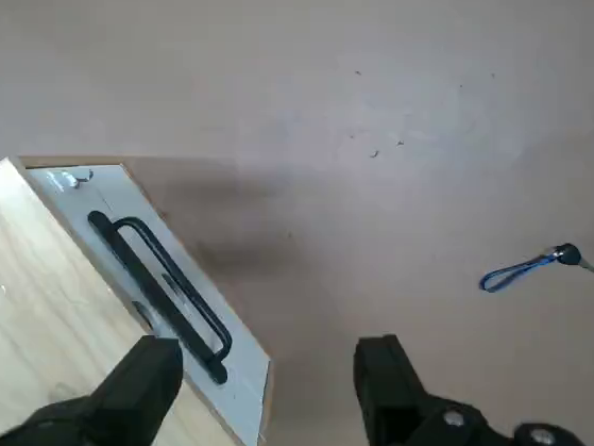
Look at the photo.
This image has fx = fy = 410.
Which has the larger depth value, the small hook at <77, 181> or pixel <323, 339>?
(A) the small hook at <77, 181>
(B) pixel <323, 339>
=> B
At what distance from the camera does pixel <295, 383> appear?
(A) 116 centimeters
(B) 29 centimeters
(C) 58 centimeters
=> C
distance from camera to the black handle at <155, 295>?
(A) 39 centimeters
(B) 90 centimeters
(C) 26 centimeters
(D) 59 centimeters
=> A
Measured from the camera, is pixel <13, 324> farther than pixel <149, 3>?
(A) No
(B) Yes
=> A
